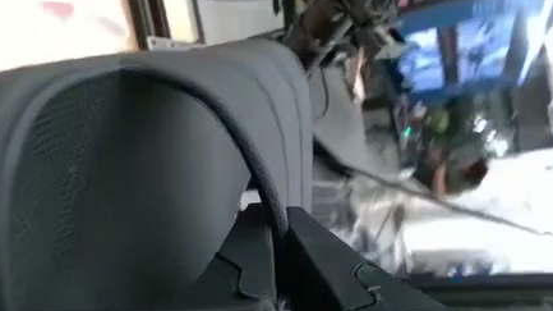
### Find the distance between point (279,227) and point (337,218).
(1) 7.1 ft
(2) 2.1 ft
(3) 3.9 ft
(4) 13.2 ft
3

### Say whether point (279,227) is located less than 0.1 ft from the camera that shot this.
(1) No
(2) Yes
1

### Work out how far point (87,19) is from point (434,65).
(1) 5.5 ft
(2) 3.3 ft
2

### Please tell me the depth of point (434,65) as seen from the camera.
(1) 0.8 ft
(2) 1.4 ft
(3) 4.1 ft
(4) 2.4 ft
3

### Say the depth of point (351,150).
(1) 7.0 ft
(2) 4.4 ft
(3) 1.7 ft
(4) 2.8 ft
2

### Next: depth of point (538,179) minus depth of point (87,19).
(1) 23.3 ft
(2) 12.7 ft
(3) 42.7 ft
2

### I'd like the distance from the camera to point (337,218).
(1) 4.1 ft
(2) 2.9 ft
1

